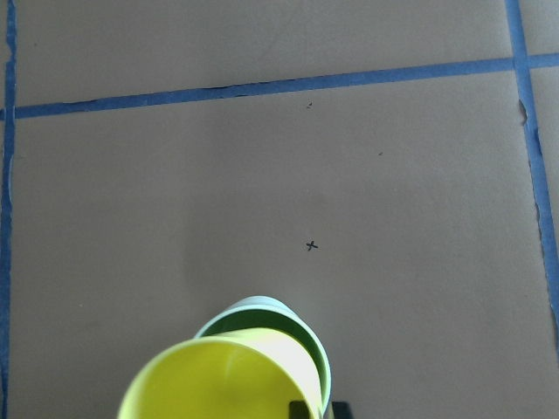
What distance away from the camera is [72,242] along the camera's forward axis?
0.308 metres

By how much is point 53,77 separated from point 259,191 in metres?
0.194

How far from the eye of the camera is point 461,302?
0.282 meters

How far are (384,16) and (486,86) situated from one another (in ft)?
0.307

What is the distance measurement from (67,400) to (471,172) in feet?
1.106

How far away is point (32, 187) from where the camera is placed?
0.316 metres

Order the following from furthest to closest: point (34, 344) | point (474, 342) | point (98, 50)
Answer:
point (98, 50) → point (34, 344) → point (474, 342)

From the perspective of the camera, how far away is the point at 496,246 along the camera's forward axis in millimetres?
285

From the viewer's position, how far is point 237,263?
0.297m

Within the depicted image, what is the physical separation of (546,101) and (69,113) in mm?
364

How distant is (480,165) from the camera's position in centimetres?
29.3

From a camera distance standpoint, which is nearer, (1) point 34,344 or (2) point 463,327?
(2) point 463,327

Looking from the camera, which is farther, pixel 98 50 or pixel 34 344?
pixel 98 50

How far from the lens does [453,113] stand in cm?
29.9

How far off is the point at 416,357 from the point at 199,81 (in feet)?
0.851

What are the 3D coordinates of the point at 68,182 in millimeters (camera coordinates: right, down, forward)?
(-165, -20, 314)

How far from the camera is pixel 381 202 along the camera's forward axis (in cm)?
29.5

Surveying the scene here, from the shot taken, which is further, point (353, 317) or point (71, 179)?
point (71, 179)

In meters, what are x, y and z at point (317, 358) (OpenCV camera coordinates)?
(0.020, 0.081, 0.218)

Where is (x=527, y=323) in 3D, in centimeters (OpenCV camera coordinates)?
(17.0, 7.9, 27.7)

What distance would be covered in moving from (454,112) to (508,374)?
188mm

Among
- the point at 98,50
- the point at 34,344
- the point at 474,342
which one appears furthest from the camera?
the point at 98,50

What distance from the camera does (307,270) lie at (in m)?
0.293
